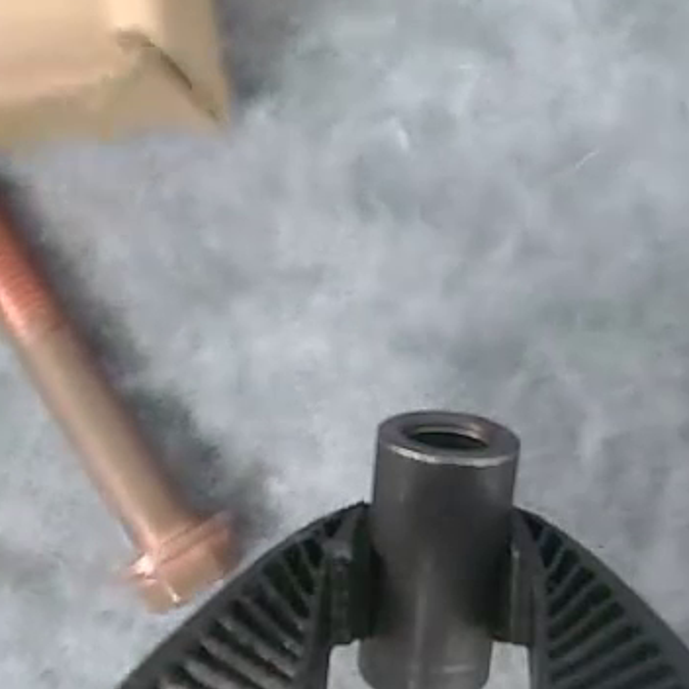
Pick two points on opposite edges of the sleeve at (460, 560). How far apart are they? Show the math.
Physical size ≈ 1.9 cm
Edge pixels: (375, 554), (510, 564)
Apparent size = √((510 − 375)² + (564 − 554)²) = 135 px
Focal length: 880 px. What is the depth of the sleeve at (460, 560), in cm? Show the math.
Depth = focal length × physical size ÷ apparent size = 880 × 1.9 ÷ 135 = 12.4 cm
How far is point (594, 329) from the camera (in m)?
0.145
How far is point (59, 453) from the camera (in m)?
0.148
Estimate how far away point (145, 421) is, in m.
0.148
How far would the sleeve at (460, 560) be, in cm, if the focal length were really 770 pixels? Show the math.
Depth = focal length × physical size ÷ apparent size = 770 × 1.9 ÷ 135 = 10.8 cm
